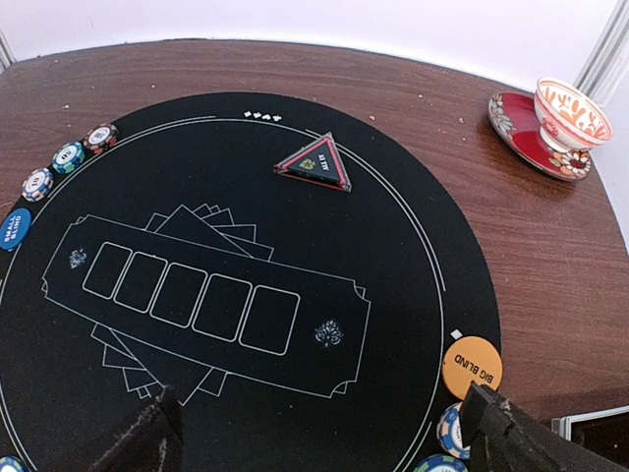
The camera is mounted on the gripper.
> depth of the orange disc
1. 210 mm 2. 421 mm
1. 210 mm
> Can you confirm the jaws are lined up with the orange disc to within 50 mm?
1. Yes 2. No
2. No
